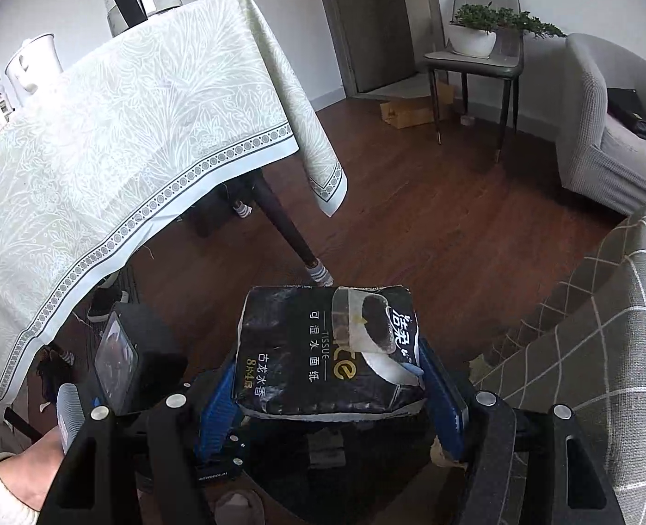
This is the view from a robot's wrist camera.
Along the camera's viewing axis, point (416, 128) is 1.34 meters out.
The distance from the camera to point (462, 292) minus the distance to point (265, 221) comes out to -0.40 meters.
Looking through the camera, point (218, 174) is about 0.40 meters away.
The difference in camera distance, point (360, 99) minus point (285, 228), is 1.23 meters.
